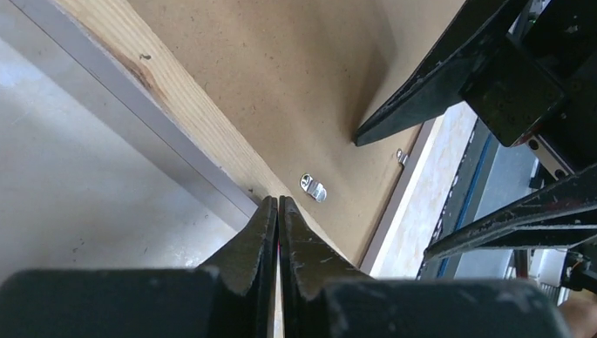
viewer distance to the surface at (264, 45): 0.16 meters.
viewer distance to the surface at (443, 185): 0.41 meters.
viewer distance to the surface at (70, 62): 0.10 meters.
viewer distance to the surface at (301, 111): 0.18 meters.
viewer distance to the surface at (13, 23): 0.09 meters.
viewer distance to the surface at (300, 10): 0.17 meters.
